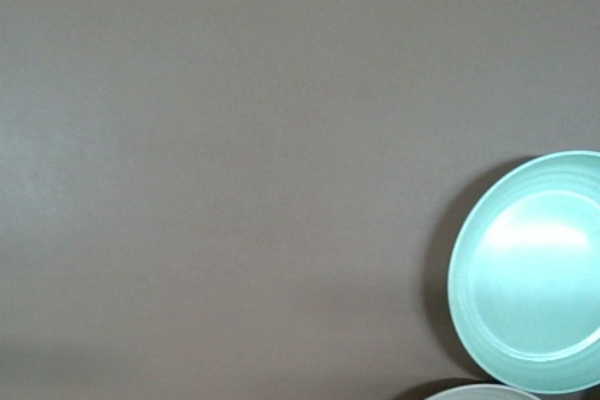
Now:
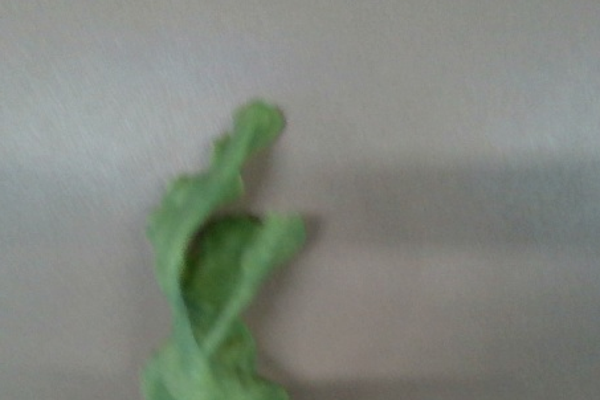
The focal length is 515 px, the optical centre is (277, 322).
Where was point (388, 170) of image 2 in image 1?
[139, 137]
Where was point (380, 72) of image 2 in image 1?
[135, 89]
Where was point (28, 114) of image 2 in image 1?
out of view
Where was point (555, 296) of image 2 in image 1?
[223, 208]
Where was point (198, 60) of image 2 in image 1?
[45, 72]
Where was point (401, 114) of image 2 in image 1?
[146, 110]
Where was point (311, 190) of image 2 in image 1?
[101, 143]
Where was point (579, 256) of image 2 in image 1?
[233, 189]
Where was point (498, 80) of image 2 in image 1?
[191, 100]
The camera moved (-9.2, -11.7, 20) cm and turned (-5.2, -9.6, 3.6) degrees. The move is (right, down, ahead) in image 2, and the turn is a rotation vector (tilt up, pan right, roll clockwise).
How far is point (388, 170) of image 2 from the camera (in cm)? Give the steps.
In image 1: (139, 137)
Lens distortion: small
With the camera's turn undone = (139, 137) rotated by (5.2, 9.6, -3.6) degrees = (212, 96)
Parallax in x = 212 - 388 = -176 px
Pixels from centre = 212 - 277 = -65 px
Depth = (focal length * move right - pixels from centre * move ahead) / parallax = (515 * (-9.2) - (-65) * 20) / (-176) = (-4738 - (-1300)) / (-176) = -3438 / (-176) = 19.5 cm
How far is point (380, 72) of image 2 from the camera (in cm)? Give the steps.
In image 1: (135, 89)
Lens distortion: small
With the camera's turn undone = (135, 89) rotated by (5.2, 9.6, -3.6) degrees = (204, 46)
Parallax in x = 204 - 380 = -176 px
Pixels from centre = 204 - 277 = -73 px
Depth = (focal length * move right - pixels from centre * move ahead) / parallax = (515 * (-9.2) - (-73) * 20) / (-176) = (-4738 - (-1460)) / (-176) = -3278 / (-176) = 18.6 cm
